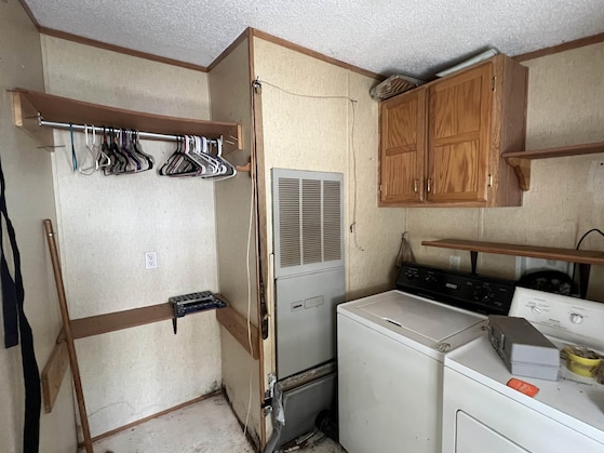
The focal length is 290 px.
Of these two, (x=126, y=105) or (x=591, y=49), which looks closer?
(x=591, y=49)

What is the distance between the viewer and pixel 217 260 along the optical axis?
7.26ft

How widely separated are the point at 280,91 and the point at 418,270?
144 cm

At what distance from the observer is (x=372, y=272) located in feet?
6.93

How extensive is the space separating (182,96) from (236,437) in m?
2.33

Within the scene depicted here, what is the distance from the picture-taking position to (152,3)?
132 cm

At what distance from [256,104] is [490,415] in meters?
1.68

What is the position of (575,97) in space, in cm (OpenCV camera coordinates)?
(146, -69, 151)

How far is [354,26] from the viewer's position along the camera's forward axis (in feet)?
4.73

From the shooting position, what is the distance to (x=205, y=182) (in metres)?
2.14

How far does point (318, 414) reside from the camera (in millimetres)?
1877

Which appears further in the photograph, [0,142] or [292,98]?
[292,98]

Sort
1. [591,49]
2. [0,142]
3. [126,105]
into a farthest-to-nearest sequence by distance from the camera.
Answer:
1. [126,105]
2. [591,49]
3. [0,142]

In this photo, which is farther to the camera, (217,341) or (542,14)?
(217,341)

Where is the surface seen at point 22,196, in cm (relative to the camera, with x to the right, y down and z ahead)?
(-113, -12, 119)

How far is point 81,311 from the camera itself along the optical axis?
1802mm

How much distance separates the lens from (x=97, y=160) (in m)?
1.65

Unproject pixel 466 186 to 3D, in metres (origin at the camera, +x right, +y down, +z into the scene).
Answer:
(0.93, -0.22, 1.60)

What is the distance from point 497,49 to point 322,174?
1.20 meters

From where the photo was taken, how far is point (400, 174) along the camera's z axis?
1.95 meters

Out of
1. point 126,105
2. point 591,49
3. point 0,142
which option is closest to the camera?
point 0,142

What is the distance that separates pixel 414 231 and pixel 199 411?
2.12m

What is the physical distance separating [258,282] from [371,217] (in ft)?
3.14
